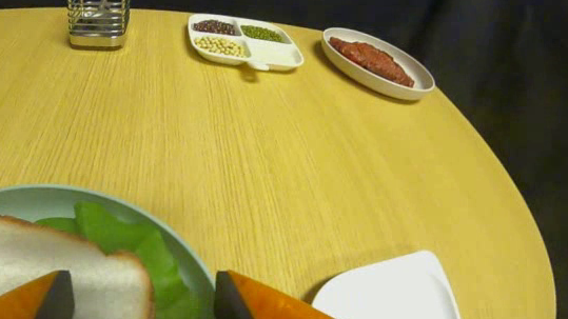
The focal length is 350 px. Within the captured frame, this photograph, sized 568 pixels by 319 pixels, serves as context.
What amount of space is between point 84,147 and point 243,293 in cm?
19.8

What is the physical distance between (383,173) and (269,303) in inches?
9.76

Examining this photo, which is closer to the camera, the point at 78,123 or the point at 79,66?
the point at 78,123

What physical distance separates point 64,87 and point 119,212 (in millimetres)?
202

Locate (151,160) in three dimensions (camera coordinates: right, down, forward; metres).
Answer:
(-0.104, 0.001, 0.259)

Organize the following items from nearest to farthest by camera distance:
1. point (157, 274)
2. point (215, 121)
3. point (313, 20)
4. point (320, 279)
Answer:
1. point (157, 274)
2. point (320, 279)
3. point (215, 121)
4. point (313, 20)

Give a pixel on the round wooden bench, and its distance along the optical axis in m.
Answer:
(202, 142), 0.295 m

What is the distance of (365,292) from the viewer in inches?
9.07

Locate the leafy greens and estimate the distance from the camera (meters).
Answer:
[151,258], 0.177 meters

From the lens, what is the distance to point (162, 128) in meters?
0.292

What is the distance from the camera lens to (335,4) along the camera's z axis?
673mm

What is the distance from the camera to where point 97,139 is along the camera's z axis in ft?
0.840

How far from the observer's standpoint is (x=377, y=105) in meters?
0.453

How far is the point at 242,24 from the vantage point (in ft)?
1.646

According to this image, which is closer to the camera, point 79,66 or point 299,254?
point 299,254

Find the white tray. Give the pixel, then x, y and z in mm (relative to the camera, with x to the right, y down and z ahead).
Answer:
[397,301], at (98, 120, 237)

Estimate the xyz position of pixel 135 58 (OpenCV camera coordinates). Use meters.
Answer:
(-0.172, -0.142, 0.371)

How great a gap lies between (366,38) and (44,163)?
57.5cm

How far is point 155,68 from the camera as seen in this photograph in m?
0.365

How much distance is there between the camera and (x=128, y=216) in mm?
189
